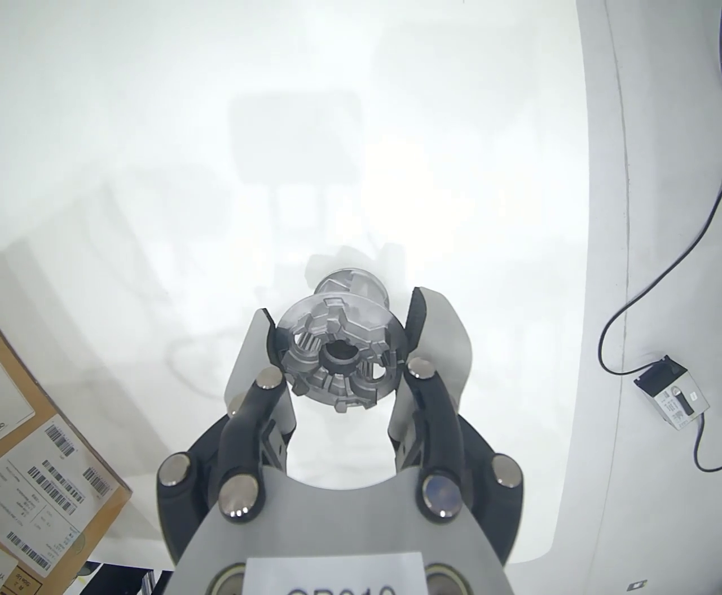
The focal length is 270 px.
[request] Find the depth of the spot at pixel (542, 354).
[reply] About 7.2 inches
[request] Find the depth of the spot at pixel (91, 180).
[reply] About 6.0 inches
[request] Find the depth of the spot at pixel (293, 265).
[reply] About 6.6 inches
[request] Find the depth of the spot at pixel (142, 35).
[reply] About 4.9 inches
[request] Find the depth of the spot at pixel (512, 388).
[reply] About 7.7 inches
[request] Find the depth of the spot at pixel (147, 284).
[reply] About 7.0 inches
